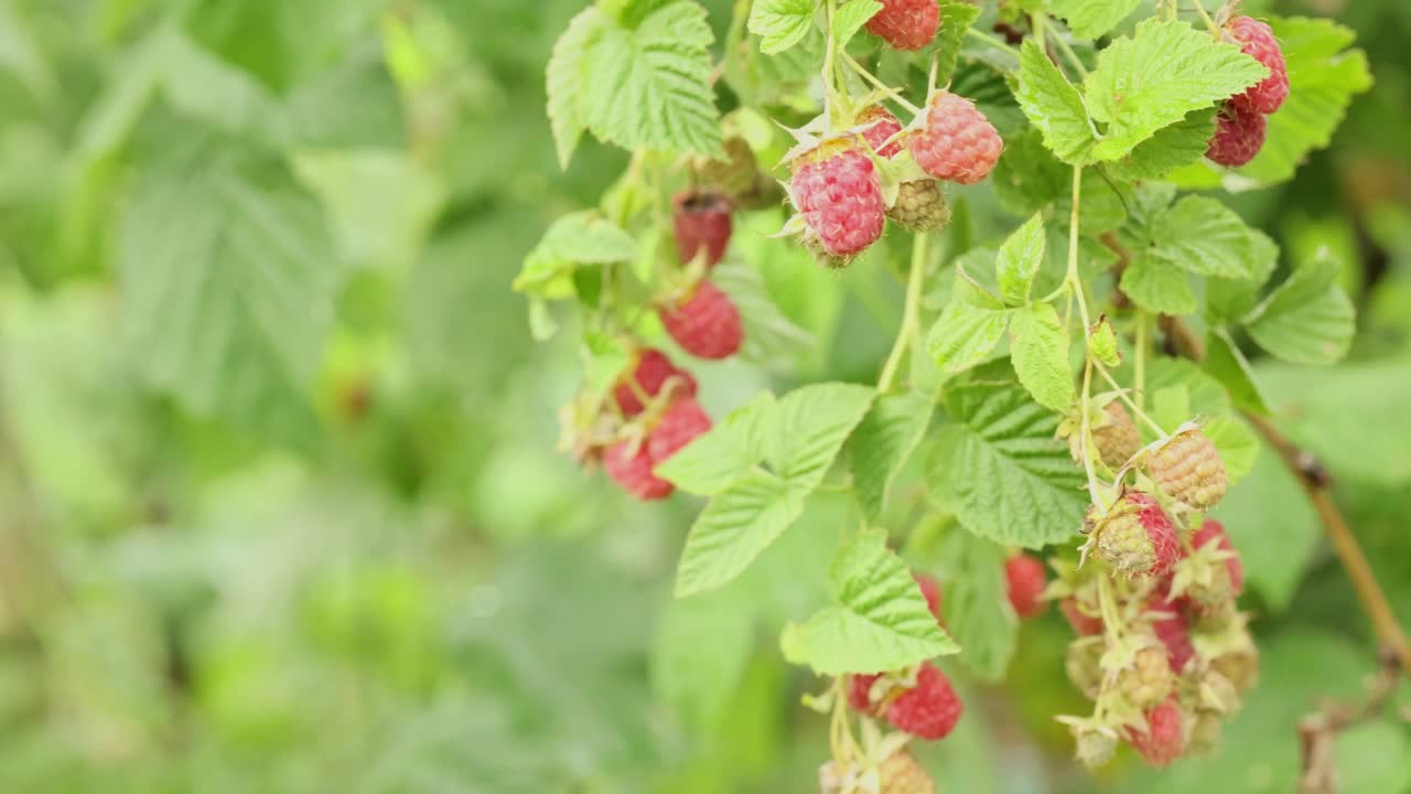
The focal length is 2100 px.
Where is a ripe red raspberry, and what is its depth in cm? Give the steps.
Position in the image: (838, 200)
Edges: (820, 147), (858, 253)
Apparent size = sqrt((858 - 820)**2 + (253 - 147)**2) = 113 px
True size ~ 2.0 cm
Depth = focal length * true size / apparent size = 2100 * 2.0 / 113 = 37.2 cm
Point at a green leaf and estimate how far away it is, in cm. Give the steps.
Position in the image: (229, 287)
Edges: (195, 149), (266, 431)
Apparent size = sqrt((266 - 195)**2 + (431 - 149)**2) = 291 px
True size ~ 9.5 cm
Depth = focal length * true size / apparent size = 2100 * 9.5 / 291 = 68.6 cm
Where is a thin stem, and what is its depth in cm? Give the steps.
Position in the image: (907, 312)
Edges: (887, 390), (926, 235)
Apparent size = sqrt((926 - 887)**2 + (390 - 235)**2) = 160 px
True size ~ 3.2 cm
Depth = focal length * true size / apparent size = 2100 * 3.2 / 160 = 42.0 cm
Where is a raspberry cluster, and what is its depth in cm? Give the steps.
Position in the image: (1253, 100)
Edges: (1235, 167), (1264, 23)
Apparent size = sqrt((1264 - 1235)**2 + (167 - 23)**2) = 147 px
True size ~ 2.7 cm
Depth = focal length * true size / apparent size = 2100 * 2.7 / 147 = 38.6 cm
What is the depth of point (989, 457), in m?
0.405
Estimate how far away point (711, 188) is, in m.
0.454
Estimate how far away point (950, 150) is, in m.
0.362
